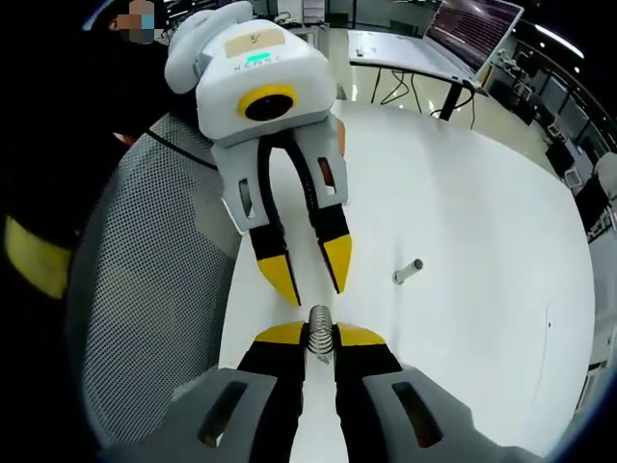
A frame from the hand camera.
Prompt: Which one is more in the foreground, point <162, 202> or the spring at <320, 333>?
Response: It looks like the spring at <320, 333> is nearer.

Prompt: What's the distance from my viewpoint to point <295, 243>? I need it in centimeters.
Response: About 25.3 centimeters from the camera.

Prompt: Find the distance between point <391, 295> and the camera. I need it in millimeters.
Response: The camera is 221 millimeters from point <391, 295>.

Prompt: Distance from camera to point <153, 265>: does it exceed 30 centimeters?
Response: nope

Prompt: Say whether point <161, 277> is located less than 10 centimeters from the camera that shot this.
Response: nope

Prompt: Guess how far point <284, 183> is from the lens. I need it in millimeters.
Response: I'd estimate 293 millimeters.

